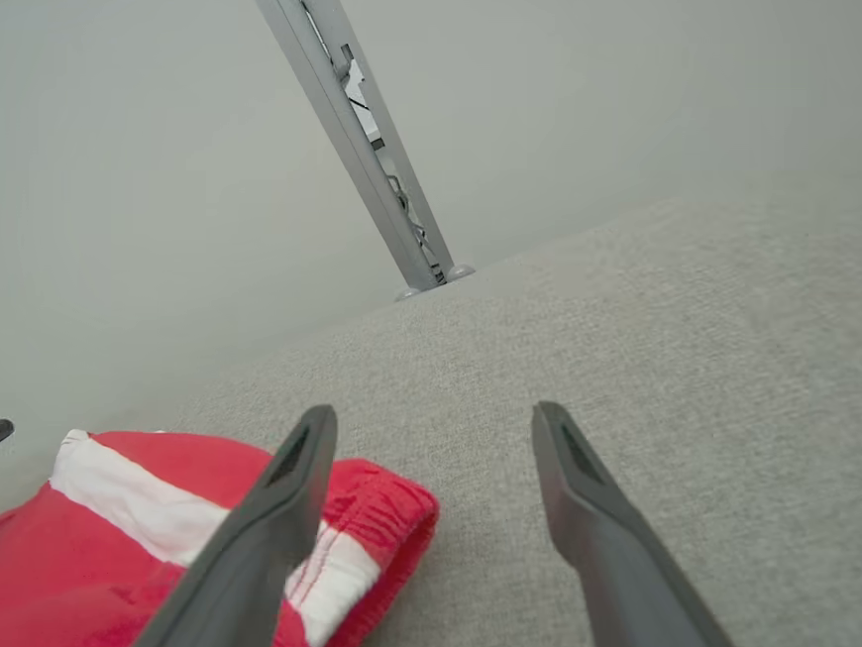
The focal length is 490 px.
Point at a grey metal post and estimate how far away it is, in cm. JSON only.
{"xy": [320, 18], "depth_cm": 46.9}
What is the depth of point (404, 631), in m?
0.14
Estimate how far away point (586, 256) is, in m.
0.28
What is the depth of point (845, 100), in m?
0.48
